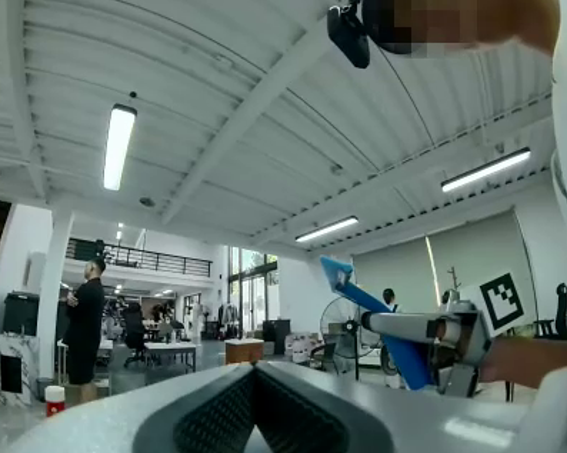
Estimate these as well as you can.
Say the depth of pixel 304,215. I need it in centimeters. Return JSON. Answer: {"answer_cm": 368.2}
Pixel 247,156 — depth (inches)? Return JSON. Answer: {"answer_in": 94.6}
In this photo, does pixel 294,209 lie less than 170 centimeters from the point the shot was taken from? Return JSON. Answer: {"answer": false}
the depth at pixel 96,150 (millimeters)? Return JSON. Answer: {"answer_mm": 1862}
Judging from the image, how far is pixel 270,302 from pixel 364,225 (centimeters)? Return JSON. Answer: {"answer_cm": 274.4}
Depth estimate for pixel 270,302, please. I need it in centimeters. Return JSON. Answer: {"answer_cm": 493.9}
